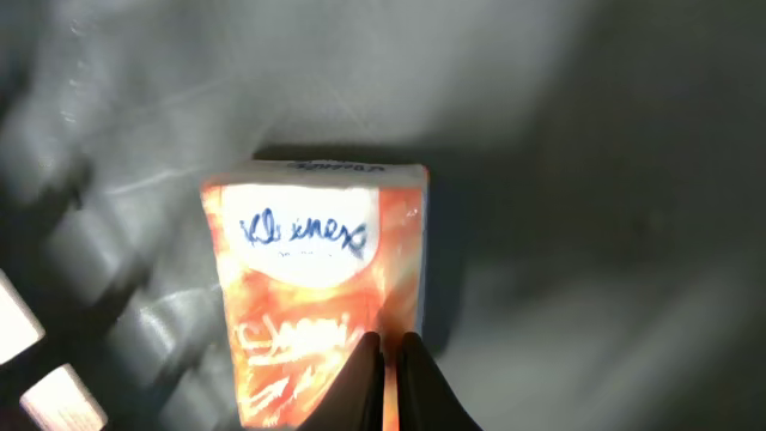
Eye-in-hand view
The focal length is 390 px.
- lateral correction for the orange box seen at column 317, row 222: left: 14mm
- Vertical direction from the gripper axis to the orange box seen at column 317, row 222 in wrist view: up
